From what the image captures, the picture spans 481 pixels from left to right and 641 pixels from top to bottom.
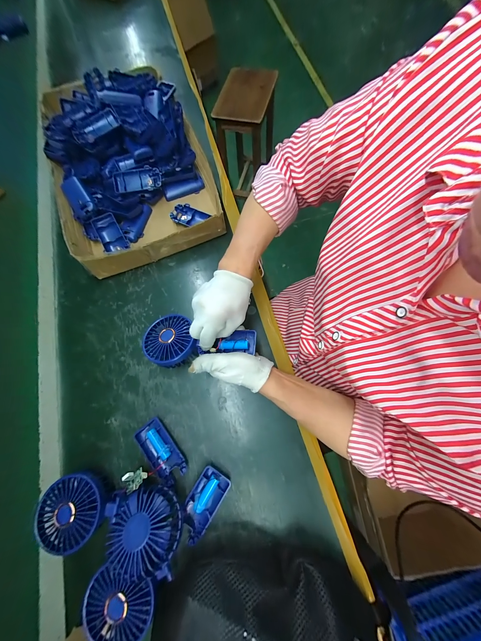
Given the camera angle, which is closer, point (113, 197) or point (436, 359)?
point (436, 359)

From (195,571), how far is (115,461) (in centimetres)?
18.4

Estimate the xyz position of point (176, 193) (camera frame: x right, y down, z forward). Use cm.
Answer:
(-14.4, -28.8, 47.7)

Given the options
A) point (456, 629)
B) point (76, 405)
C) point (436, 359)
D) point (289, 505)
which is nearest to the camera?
point (436, 359)

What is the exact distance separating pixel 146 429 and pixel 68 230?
39.8 centimetres

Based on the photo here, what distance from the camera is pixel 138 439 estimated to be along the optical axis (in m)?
0.339

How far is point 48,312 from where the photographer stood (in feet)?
1.373

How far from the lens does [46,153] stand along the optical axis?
448mm

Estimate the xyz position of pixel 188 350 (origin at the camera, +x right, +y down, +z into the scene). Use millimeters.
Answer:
(-83, 47, 337)

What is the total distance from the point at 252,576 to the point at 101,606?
190 millimetres

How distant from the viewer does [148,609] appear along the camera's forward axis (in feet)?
0.858

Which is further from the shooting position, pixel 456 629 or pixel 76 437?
pixel 456 629

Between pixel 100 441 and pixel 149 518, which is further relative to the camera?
pixel 100 441

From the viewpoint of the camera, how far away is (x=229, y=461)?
0.339 metres

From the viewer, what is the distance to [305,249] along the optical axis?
1.091 m

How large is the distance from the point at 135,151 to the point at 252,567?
0.719m

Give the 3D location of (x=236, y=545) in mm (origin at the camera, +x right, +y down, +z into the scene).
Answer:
(-5, 313, 294)

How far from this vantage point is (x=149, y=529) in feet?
0.852

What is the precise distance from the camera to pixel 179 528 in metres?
0.280

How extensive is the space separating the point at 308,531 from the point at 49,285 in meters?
0.635

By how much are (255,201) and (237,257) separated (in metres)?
0.092

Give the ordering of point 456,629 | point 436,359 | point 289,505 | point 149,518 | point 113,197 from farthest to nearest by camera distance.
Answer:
point 456,629, point 113,197, point 289,505, point 149,518, point 436,359

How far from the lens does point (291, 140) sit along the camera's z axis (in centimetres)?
30.1
